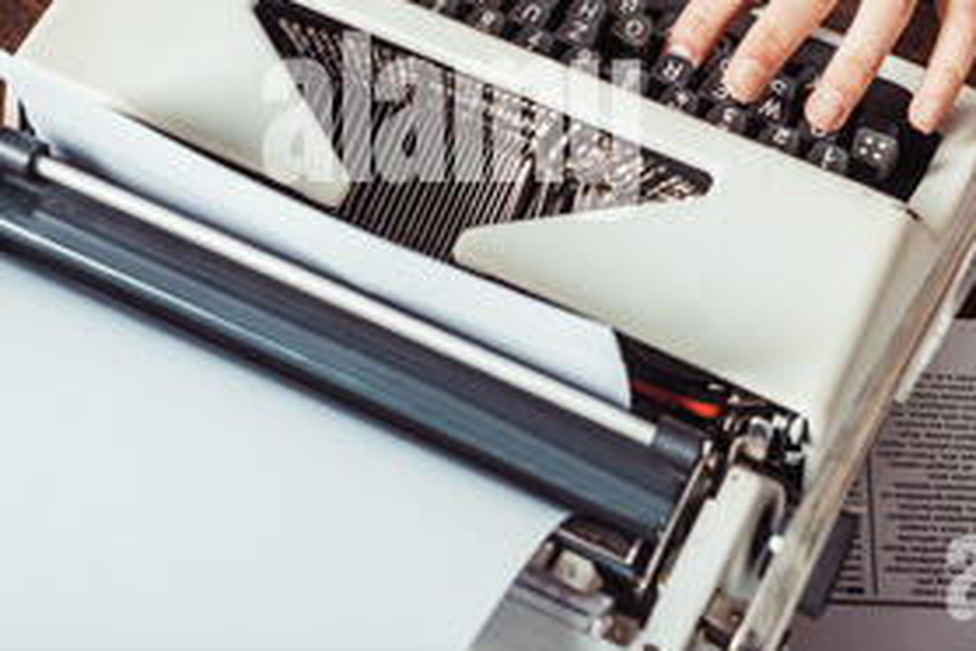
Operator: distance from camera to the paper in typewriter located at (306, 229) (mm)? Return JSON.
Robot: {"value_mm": 641}
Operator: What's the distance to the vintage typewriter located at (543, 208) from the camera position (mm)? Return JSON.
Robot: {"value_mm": 718}
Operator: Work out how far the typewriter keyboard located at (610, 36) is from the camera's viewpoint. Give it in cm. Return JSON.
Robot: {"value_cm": 75.6}
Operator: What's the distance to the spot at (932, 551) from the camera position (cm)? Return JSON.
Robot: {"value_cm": 75.7}
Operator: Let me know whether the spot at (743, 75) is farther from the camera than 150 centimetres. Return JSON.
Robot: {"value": false}
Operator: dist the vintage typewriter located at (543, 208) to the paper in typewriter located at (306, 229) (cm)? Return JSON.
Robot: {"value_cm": 10.4}
